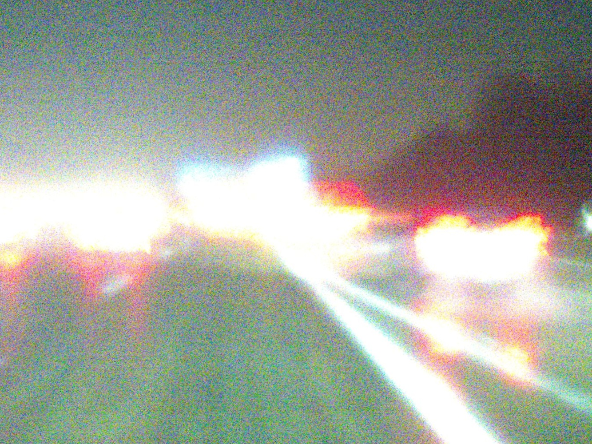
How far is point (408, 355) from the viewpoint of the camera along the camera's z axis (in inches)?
574

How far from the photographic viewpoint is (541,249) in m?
23.9

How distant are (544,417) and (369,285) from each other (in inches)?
621

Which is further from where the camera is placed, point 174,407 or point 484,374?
point 484,374

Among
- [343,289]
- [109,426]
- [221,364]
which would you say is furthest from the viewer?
[343,289]

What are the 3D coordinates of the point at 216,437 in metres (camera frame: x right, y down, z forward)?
(-0.50, 1.35, 9.57)

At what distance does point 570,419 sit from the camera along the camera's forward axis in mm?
10278

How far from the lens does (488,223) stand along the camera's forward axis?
24058mm

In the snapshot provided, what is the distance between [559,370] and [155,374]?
3.55 metres

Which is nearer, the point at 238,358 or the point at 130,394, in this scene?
the point at 130,394

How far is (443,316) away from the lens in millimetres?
19596

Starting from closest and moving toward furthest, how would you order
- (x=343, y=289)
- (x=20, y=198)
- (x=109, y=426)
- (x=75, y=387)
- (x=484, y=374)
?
(x=109, y=426)
(x=75, y=387)
(x=484, y=374)
(x=343, y=289)
(x=20, y=198)

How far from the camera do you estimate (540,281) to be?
2399 cm

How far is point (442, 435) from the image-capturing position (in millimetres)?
9788

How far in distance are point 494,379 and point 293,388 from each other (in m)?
1.78

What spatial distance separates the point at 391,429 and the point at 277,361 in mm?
4059

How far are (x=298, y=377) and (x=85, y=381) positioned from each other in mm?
1817

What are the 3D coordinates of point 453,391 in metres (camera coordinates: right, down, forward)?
(1.23, 1.31, 11.91)

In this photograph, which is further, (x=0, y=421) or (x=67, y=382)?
(x=67, y=382)

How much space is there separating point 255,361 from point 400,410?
3.44 m

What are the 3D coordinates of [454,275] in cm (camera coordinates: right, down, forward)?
(248, 83, 2388)

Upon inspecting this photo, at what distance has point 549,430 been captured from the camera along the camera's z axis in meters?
9.79

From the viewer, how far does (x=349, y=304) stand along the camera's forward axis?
21.9 m
